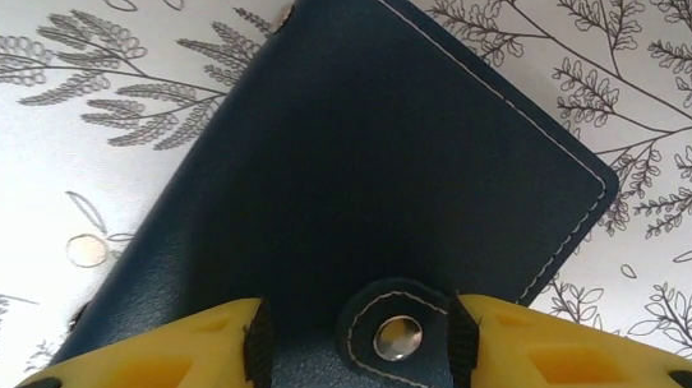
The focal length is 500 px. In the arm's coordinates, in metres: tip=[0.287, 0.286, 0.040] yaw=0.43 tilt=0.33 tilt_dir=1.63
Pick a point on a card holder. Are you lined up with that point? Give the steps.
Card holder: pixel (378, 194)
Going straight down, the gripper lands at: (357, 301)
Gap right in the picture ≈ 0.005 m
Gap up in the picture ≈ 0.021 m
Picture right, in the arm's axes = (cos(yaw), sin(yaw)) = (cos(0.43), sin(0.43)) = (0.909, 0.417)
Picture up, in the arm's axes = (-sin(yaw), cos(yaw)) = (-0.417, 0.909)
Move = gap right × picture right + gap up × picture up = 0.005 × (0.909, 0.417) + 0.021 × (-0.417, 0.909) = (-0.004, 0.021) m
Goal = tip + move = (0.287, 0.286) + (-0.004, 0.021) = (0.283, 0.307) m
Length of the move = √((-0.004)² + 0.021²) = 0.021 m
Lined up (within 0.02 m)? 0.021 ≥ 0.02, so no
